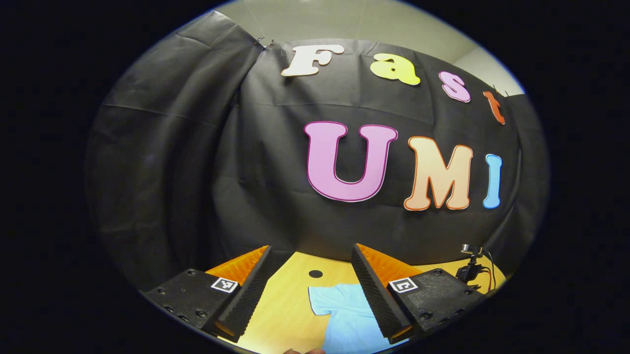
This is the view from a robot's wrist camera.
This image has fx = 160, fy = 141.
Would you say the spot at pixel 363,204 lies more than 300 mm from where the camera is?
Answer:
yes
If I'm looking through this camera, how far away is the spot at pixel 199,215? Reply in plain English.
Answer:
I'd estimate 517 mm.
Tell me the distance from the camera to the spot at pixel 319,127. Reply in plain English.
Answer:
Somewhere near 536 mm.
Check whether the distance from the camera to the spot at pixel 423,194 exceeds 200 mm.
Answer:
yes
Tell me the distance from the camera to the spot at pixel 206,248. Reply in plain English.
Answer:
Estimated at 546 mm.
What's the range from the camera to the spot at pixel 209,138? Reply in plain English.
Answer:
The spot at pixel 209,138 sits about 527 mm away.
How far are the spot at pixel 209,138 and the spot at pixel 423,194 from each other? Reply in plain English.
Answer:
About 859 mm, straight-line.
